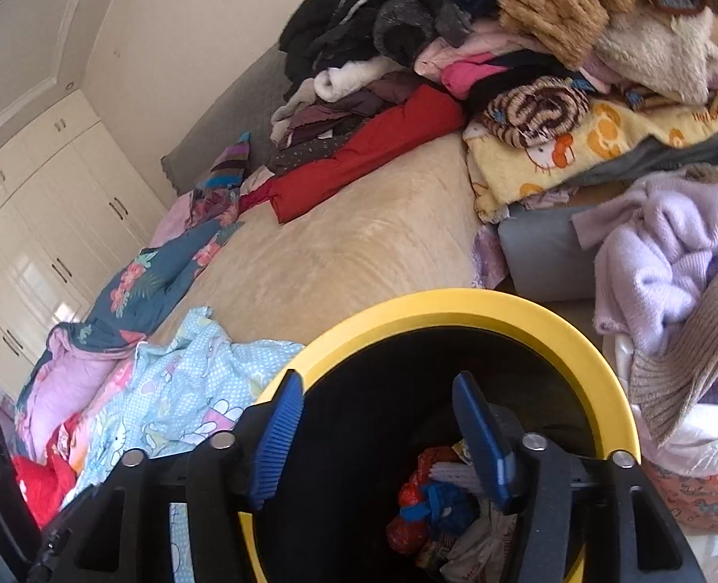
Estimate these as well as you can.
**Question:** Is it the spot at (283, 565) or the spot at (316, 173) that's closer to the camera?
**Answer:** spot at (283, 565)

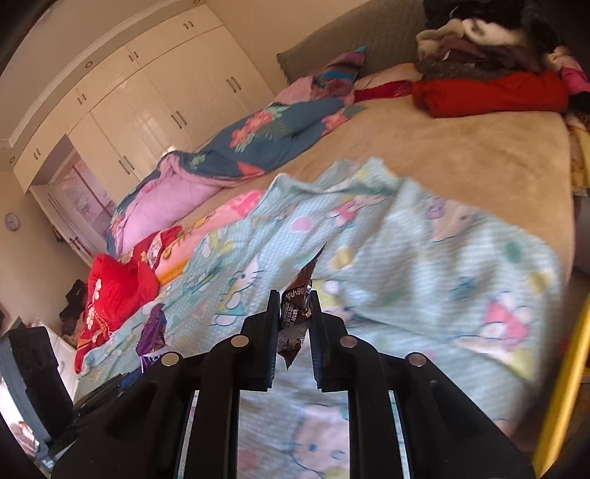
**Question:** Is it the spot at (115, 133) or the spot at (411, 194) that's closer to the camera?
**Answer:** spot at (411, 194)

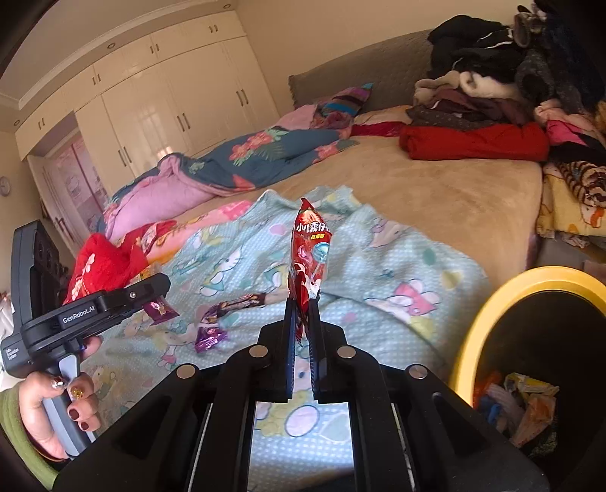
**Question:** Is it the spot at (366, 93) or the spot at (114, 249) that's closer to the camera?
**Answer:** spot at (114, 249)

